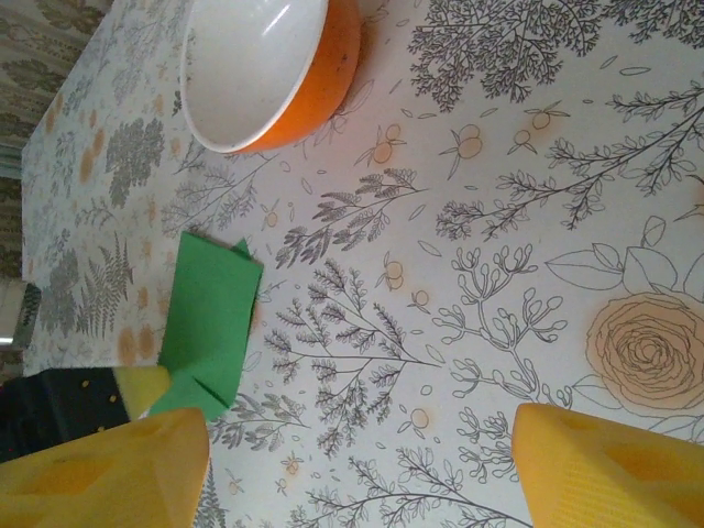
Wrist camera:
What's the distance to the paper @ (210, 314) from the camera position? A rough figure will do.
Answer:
about 31 centimeters
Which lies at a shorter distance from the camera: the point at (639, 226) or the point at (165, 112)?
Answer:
the point at (639, 226)
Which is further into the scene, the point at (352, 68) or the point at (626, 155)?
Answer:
the point at (352, 68)
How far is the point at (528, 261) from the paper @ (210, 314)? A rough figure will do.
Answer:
about 22 centimeters
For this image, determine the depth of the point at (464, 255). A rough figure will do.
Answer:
about 19 centimeters
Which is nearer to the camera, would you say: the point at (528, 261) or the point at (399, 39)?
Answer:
the point at (528, 261)
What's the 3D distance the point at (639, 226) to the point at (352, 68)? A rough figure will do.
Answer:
about 14 centimeters
